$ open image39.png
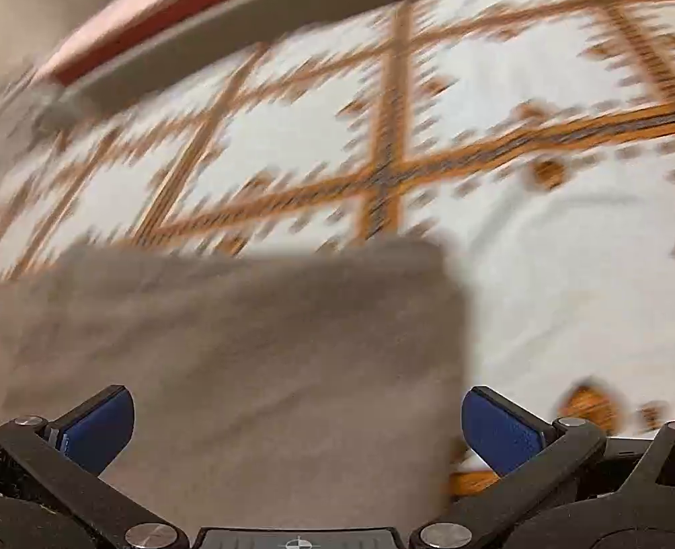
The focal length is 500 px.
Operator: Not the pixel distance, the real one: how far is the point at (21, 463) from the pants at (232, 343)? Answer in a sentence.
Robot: Taking depth into account, the point at (21, 463) and the pants at (232, 343) are 18.2 cm apart.
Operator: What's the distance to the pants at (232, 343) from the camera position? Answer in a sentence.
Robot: The pants at (232, 343) sit 24.8 cm from the camera.
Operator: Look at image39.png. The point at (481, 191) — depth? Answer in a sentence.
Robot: The image puts the point at (481, 191) at a depth of 25.6 cm.
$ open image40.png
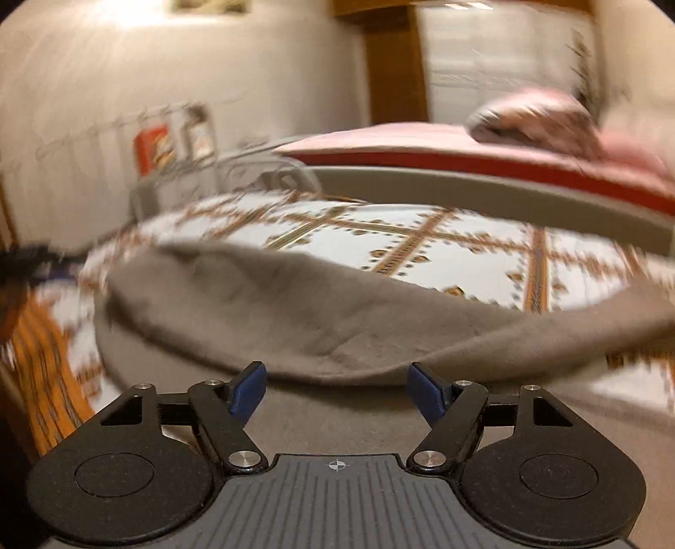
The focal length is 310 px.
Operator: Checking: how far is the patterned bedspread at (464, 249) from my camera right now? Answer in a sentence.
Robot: The patterned bedspread at (464, 249) lies at roughly 39.1 cm from the camera.
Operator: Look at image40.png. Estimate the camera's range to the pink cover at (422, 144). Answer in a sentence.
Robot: Measured from the camera, the pink cover at (422, 144) is 107.3 cm away.
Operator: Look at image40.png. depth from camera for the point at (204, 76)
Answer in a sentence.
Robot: The point at (204, 76) appears at a camera distance of 204.2 cm.
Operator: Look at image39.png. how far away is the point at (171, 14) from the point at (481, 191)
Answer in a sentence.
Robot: The point at (171, 14) lies at a distance from the point at (481, 191) of about 112.8 cm.
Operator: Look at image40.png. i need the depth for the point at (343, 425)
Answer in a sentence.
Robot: The distance from the camera to the point at (343, 425) is 18.2 cm.
